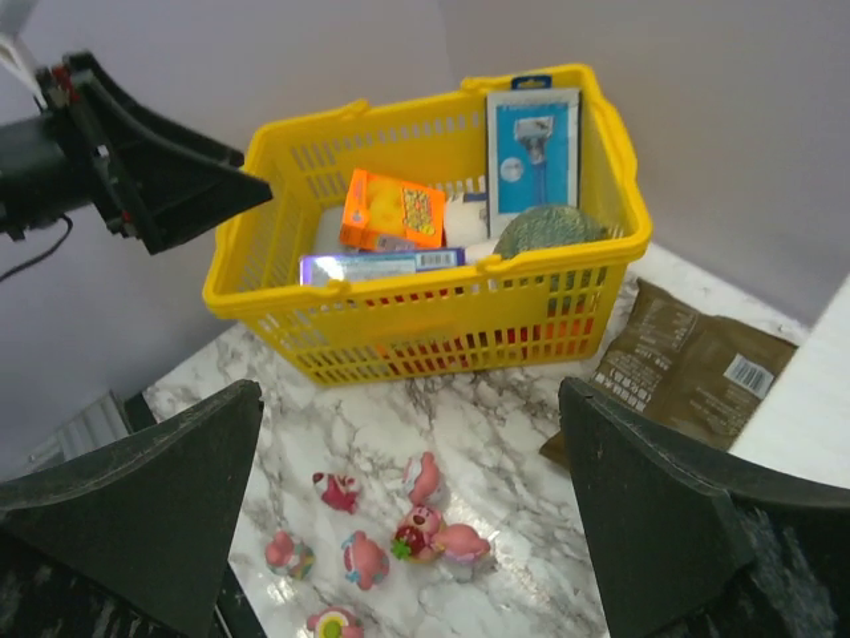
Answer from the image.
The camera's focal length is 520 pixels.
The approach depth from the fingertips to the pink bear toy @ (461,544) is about 83 mm.
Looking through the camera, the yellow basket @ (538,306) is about 559 mm away.
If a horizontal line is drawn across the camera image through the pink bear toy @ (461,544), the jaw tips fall above it.
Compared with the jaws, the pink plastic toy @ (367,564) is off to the left.
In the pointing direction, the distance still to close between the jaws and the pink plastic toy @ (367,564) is 72 mm.
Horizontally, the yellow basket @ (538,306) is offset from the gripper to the right.
